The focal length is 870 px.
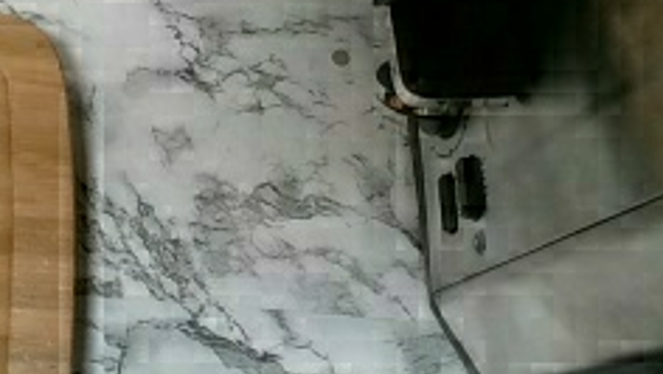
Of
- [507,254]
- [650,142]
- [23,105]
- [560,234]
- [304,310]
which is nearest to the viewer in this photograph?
[650,142]

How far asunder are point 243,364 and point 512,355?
81mm

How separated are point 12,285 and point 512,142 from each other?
0.450ft

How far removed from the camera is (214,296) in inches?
10.29

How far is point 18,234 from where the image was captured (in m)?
0.236

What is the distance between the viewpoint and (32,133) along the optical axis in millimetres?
244

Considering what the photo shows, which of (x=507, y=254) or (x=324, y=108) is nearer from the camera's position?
(x=507, y=254)

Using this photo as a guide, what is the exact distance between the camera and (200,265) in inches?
10.36

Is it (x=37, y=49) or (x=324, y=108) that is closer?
(x=37, y=49)

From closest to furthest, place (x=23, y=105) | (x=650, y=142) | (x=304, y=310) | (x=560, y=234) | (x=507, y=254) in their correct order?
1. (x=650, y=142)
2. (x=560, y=234)
3. (x=507, y=254)
4. (x=23, y=105)
5. (x=304, y=310)

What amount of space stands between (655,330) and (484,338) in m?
0.066

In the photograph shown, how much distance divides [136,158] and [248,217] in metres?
0.040

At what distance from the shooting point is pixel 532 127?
0.632 feet

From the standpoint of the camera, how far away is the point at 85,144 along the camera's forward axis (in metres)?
0.265

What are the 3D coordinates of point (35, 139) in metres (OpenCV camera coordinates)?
(-0.085, -0.014, 0.244)

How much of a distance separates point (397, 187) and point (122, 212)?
3.48 inches

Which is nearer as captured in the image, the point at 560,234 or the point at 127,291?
the point at 560,234

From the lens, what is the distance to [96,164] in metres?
0.264

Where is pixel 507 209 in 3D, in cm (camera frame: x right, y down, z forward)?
(4.0, 0.5, 20.3)

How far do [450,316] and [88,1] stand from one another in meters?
0.152

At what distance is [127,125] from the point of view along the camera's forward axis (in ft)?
0.884

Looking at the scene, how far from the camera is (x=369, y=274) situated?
274mm

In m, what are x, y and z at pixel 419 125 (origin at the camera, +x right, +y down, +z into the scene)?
(0.025, -0.017, 0.245)
